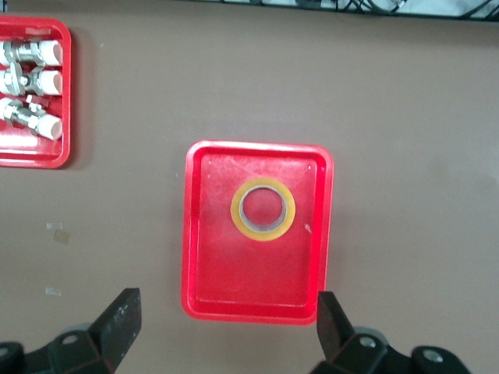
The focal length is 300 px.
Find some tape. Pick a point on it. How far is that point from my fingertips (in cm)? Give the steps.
Where the fingertips would meet: pixel (231, 297), depth ≈ 16.4 cm
Tape: pixel (262, 233), depth ≈ 52.5 cm
Ahead = object depth - fingertip depth = 52.5 - 16.4 = 36.1 cm
Right of the fingertips ≈ 3.0 cm
Down from the fingertips ≈ 1.9 cm
Straight-line distance = √(ahead² + right² + down²) = √(36.1² + 3.0² + 1.9²) = 36.3 cm
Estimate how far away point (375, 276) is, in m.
0.579
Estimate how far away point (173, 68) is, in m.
0.561
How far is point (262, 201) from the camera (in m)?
0.572
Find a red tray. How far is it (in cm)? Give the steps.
Position in the image: (242, 276)
Edge pixels: (252, 321), (260, 143)
Span in the image = √((260 - 252)² + (321 - 143)²) = 178 px
Actual span ≈ 33.0 cm
Distance from the camera = focal length · actual span / span in the image = 300 · 33.0 / 178 = 55.6 cm
